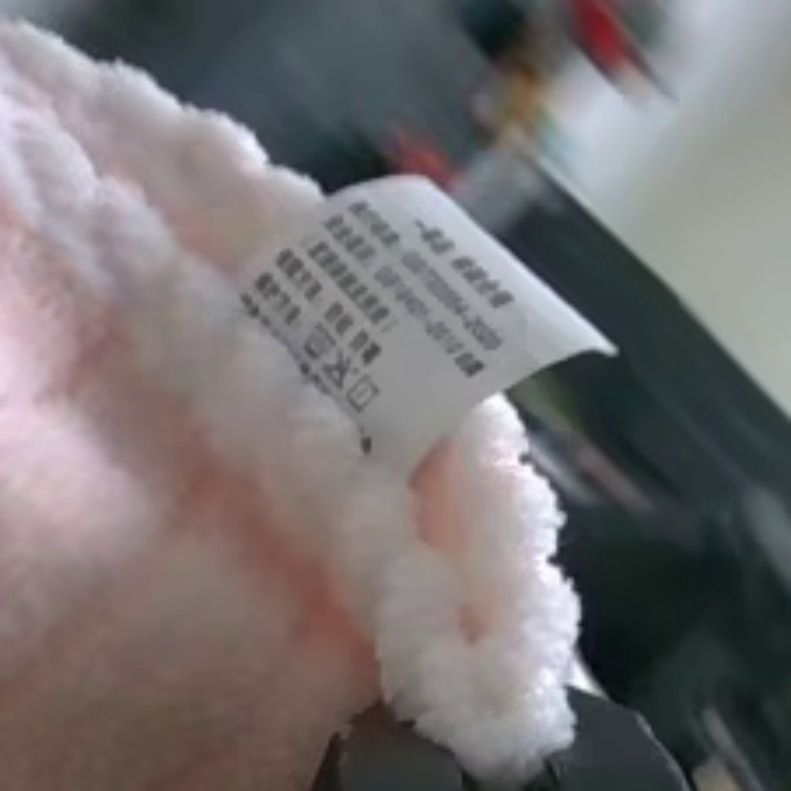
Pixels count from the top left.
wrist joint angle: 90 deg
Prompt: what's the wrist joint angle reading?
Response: 90 deg

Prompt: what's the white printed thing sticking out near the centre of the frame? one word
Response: label

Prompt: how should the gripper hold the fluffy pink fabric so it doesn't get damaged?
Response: gently, with light grip force

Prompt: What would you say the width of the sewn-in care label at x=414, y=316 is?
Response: 1.8 centimeters.

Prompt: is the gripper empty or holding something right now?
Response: It's holding the edge of a fluffy fabric item.

